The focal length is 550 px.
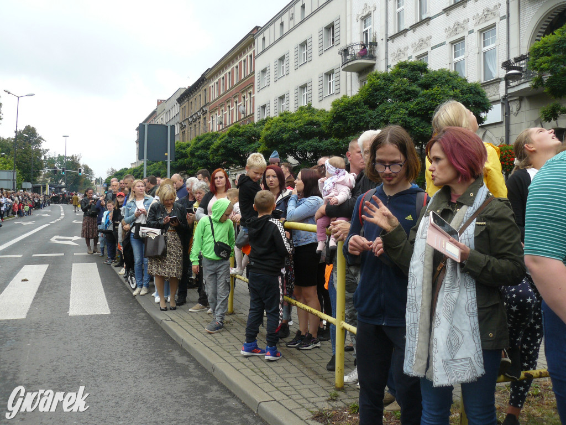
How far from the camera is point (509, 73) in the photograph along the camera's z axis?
1719 centimetres

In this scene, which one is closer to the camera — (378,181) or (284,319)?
(378,181)

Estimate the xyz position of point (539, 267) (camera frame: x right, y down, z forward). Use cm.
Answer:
(94, 20, 199)

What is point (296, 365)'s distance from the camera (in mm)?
5094

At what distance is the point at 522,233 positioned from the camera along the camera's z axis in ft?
12.0

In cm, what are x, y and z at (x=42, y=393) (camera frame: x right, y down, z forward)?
(-204, 153, 461)

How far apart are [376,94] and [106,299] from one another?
14.5 metres

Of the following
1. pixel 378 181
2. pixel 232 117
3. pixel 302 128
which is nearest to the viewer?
pixel 378 181

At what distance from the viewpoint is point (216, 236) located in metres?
6.69

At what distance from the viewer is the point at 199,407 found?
171 inches

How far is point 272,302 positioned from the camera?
5293 mm

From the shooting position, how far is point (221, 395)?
4.59 meters

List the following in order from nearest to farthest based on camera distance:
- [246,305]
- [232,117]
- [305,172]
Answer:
[305,172], [246,305], [232,117]

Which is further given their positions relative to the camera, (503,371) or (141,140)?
(141,140)

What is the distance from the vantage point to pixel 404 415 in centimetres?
286

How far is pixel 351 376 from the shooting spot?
451 cm

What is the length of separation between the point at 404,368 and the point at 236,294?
23.0ft

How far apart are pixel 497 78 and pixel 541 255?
2167cm

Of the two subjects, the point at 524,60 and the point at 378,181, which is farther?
the point at 524,60

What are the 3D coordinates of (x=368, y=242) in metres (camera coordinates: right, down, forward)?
(0.45, 0.15, 2.85)

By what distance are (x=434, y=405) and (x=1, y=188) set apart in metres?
47.4

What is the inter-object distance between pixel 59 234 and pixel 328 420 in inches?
867

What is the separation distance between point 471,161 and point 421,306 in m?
0.67
